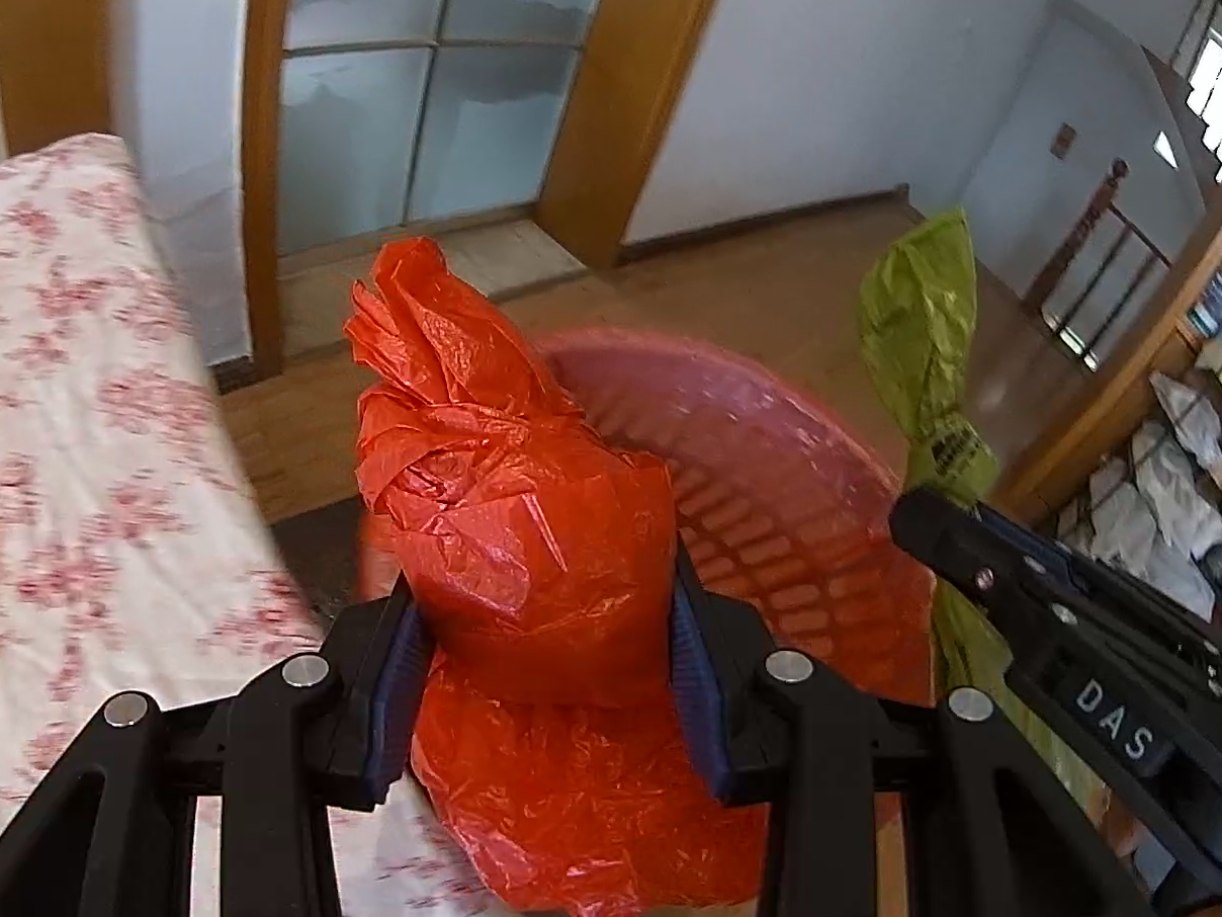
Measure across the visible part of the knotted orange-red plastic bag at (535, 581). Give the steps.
Actual size ≈ 4.5 cm
Opposite edges: (423, 613), (678, 542)
Apparent size = √((678 - 423)² + (613 - 542)²) = 265 px
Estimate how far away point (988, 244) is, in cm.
370.9
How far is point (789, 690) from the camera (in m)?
0.07
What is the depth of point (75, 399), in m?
0.21
